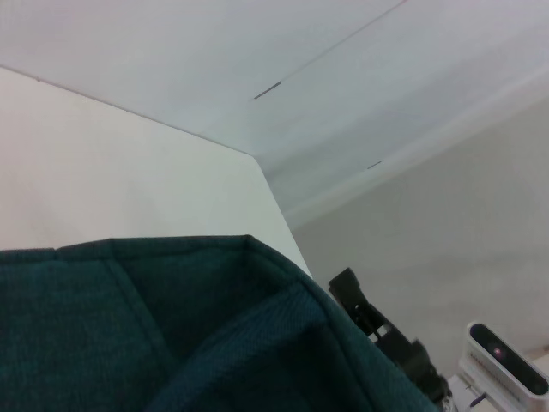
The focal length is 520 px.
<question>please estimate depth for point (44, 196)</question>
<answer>41.5 centimetres</answer>
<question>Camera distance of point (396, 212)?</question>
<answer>157.3 centimetres</answer>
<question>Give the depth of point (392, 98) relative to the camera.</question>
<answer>92.5 centimetres</answer>
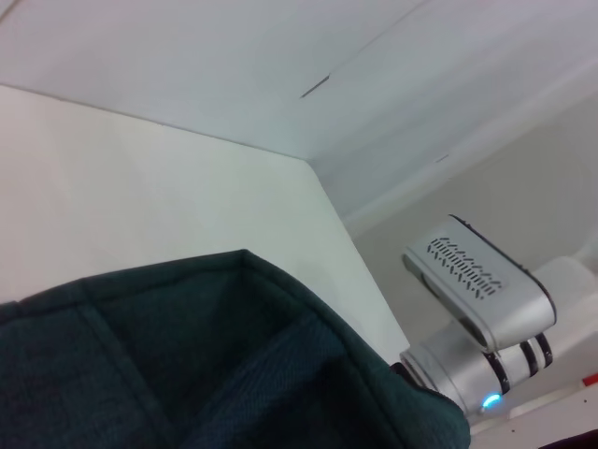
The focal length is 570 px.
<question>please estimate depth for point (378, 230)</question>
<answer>160.7 centimetres</answer>
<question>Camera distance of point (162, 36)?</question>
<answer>47.5 centimetres</answer>
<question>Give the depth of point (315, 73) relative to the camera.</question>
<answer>65.8 centimetres</answer>
